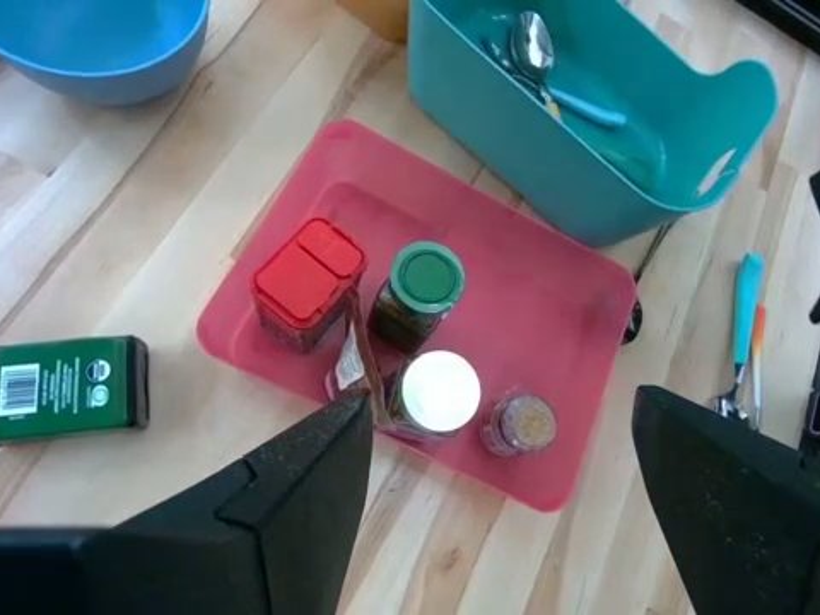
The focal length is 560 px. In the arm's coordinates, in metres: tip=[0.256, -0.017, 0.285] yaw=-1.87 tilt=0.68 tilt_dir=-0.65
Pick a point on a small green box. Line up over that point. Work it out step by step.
Small green box: pixel (62, 386)
Going straight down, the gripper lands at: (361, 455)
Offset right in the image ≈ -0.181 m
Offset up in the image ≈ 0.037 m
Image right, in the arm's axes = (cos(yaw), sin(yaw)) = (cos(-1.87), sin(-1.87)) = (-0.295, -0.956)
Image up, in the arm's axes = (-sin(yaw), cos(yaw)) = (0.956, -0.295)
Move = offset right × image right + offset up × image up = -0.181 × (-0.295, -0.956) + 0.037 × (0.956, -0.295) = (0.089, 0.162) m
New position = tip + move = (0.256, -0.017) + (0.089, 0.162) = (0.345, 0.145) m
Length of the move = √(0.089² + 0.162²) = 0.185 m
Lined up before the move (within 0.02 m)? 0.185 ≥ 0.02, so no
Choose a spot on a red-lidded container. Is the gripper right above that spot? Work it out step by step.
Red-lidded container: pixel (304, 281)
Going straight down, the gripper lands at: (361, 455)
Offset right in the image ≈ -0.045 m
Offset up in the image ≈ 0.098 m
Image right, in the arm's axes = (cos(yaw), sin(yaw)) = (cos(-1.87), sin(-1.87)) = (-0.295, -0.956)
Image up, in the arm's axes = (-sin(yaw), cos(yaw)) = (0.956, -0.295)
Move = offset right × image right + offset up × image up = -0.045 × (-0.295, -0.956) + 0.098 × (0.956, -0.295) = (0.107, 0.014) m
New position = tip + move = (0.256, -0.017) + (0.107, 0.014) = (0.363, -0.003) m
Length of the move = √(0.107² + 0.014²) = 0.108 m
Lined up (within 0.02 m)? 0.108 ≥ 0.02, so no
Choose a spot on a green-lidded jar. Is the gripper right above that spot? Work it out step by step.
Green-lidded jar: pixel (419, 296)
Going straight down, the gripper lands at: (361, 455)
Offset right in the image ≈ 0.019 m
Offset up in the image ≈ 0.085 m
Image right, in the arm's axes = (cos(yaw), sin(yaw)) = (cos(-1.87), sin(-1.87)) = (-0.295, -0.956)
Image up, in the arm's axes = (-sin(yaw), cos(yaw)) = (0.956, -0.295)
Move = offset right × image right + offset up × image up = 0.019 × (-0.295, -0.956) + 0.085 × (0.956, -0.295) = (0.076, -0.043) m
New position = tip + move = (0.256, -0.017) + (0.076, -0.043) = (0.332, -0.060) m
Length of the move = √(0.076² + (-0.043)²) = 0.087 m
Lined up (within 0.02 m)? 0.087 ≥ 0.02, so no
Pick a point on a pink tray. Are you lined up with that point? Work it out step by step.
Pink tray: pixel (537, 322)
Going straight down, the gripper lands at: (361, 455)
Offset right in the image ≈ 0.137 m
Offset up in the image ≈ 0.105 m
Image right, in the arm's axes = (cos(yaw), sin(yaw)) = (cos(-1.87), sin(-1.87)) = (-0.295, -0.956)
Image up, in the arm's axes = (-sin(yaw), cos(yaw)) = (0.956, -0.295)
Move = offset right × image right + offset up × image up = 0.137 × (-0.295, -0.956) + 0.105 × (0.956, -0.295) = (0.060, -0.162) m
New position = tip + move = (0.256, -0.017) + (0.060, -0.162) = (0.316, -0.179) m
Length of the move = √(0.060² + (-0.162)²) = 0.173 m
Lined up (within 0.02 m)? 0.173 ≥ 0.02, so no
